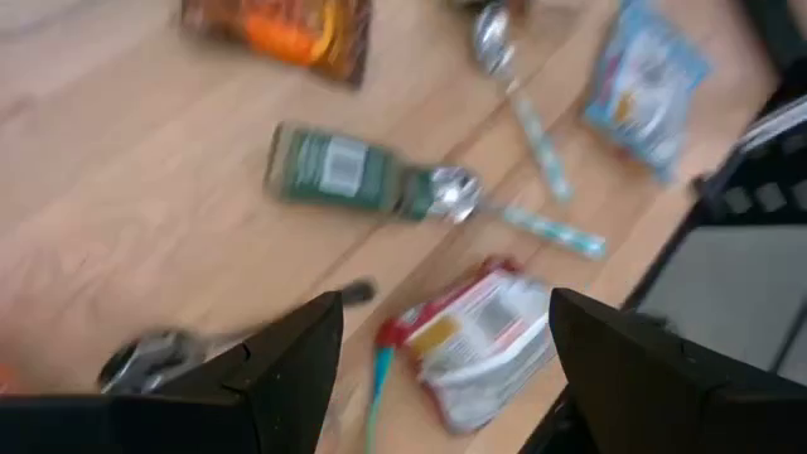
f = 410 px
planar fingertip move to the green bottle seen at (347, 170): 5 centimetres left and 0 centimetres up
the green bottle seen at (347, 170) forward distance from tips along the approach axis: 15 centimetres
